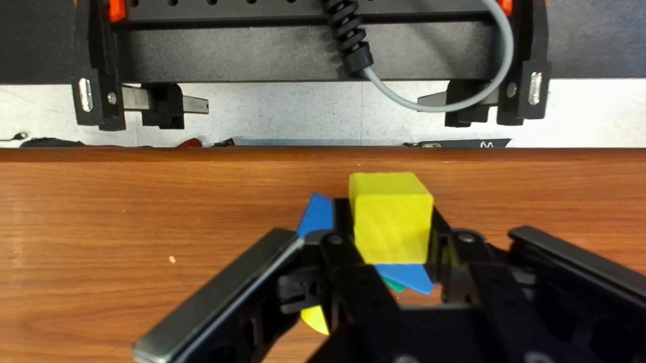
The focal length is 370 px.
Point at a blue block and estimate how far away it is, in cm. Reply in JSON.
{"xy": [409, 275], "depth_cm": 21.5}
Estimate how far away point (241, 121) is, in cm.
103.6
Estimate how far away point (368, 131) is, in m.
1.008
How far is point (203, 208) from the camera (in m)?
0.258
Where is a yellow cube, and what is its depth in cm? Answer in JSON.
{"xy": [391, 198], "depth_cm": 14.4}
